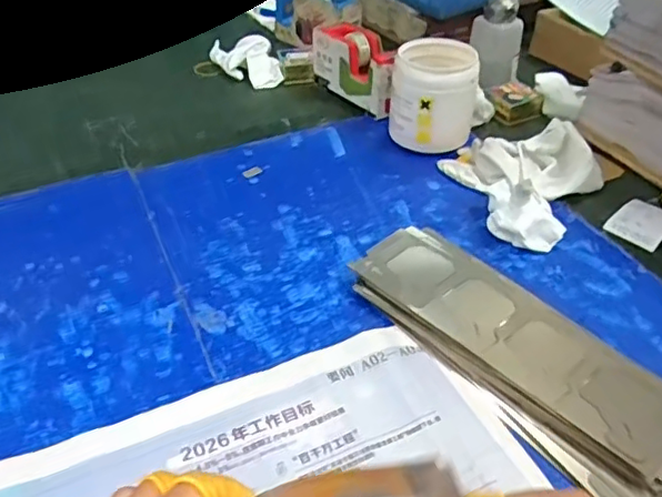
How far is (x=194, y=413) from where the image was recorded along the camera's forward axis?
456mm

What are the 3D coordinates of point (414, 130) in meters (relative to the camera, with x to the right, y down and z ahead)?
(0.093, -0.131, 0.695)

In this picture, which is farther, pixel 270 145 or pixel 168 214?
pixel 270 145

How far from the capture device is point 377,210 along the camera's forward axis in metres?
0.642

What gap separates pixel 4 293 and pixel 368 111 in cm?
45.6

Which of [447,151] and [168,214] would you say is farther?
[447,151]

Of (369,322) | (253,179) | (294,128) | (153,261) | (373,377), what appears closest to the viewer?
(373,377)

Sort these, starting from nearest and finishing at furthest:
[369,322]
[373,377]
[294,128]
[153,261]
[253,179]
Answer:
1. [373,377]
2. [369,322]
3. [153,261]
4. [253,179]
5. [294,128]

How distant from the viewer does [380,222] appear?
62.4cm

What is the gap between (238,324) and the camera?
1.716ft

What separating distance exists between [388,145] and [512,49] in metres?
0.208

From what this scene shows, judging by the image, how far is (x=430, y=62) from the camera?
0.670m

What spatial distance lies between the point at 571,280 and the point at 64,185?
52.7 cm

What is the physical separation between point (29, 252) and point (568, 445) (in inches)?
19.37

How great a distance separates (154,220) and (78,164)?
0.151 m

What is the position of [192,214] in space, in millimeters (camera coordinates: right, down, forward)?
(-141, -34, 637)

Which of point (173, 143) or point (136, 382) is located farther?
point (173, 143)

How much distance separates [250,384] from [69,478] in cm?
13.7

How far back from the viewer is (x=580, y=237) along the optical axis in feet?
1.988

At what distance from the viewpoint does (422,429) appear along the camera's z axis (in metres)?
0.438

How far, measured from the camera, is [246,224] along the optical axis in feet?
2.048

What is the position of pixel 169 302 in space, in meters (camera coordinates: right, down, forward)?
(-0.140, 0.047, 0.541)

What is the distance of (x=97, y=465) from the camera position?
420mm
